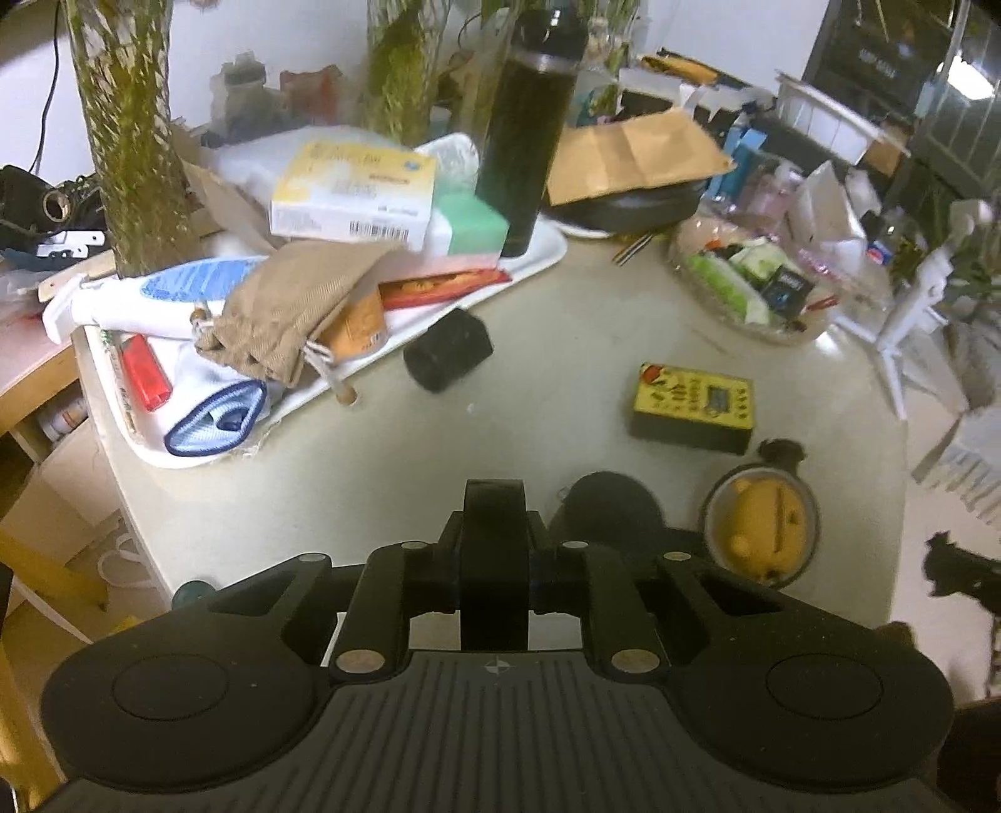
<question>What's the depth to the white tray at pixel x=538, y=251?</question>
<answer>Depth: 43.8 cm.</answer>
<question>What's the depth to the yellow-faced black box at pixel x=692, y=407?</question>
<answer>Depth: 29.9 cm.</answer>
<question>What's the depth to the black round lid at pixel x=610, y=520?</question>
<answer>Depth: 22.9 cm.</answer>
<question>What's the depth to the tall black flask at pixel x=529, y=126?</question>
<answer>Depth: 33.4 cm.</answer>
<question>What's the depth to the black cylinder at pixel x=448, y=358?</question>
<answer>Depth: 29.2 cm.</answer>
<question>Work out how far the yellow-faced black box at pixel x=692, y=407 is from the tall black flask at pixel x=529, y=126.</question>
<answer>About 26.2 cm, straight-line.</answer>
